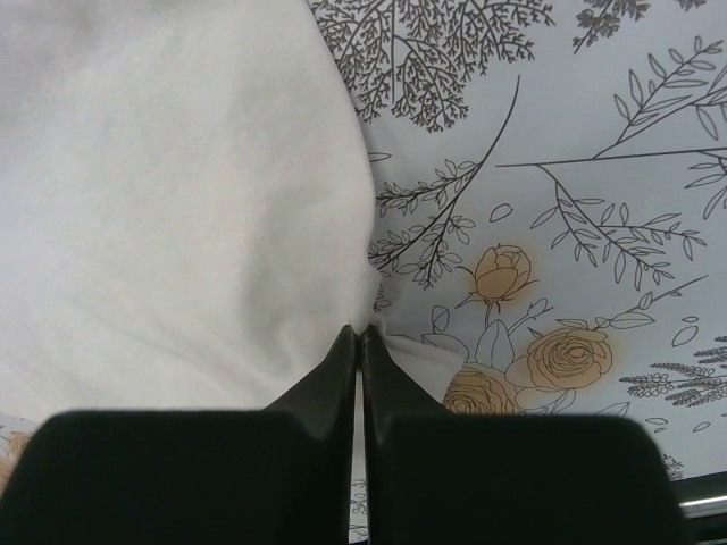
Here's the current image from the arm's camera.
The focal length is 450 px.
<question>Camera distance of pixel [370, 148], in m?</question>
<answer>It's about 0.123 m away.</answer>
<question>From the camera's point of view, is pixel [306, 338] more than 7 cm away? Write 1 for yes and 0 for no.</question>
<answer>1</answer>
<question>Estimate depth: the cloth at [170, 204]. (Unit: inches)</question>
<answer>Maybe 5.6 in.</answer>
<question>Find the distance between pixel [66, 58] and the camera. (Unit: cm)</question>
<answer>It's about 12.5 cm away.</answer>
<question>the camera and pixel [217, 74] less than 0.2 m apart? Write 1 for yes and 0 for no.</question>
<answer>1</answer>
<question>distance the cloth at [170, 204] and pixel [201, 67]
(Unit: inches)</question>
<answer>Around 1.7 in, point to point.</answer>
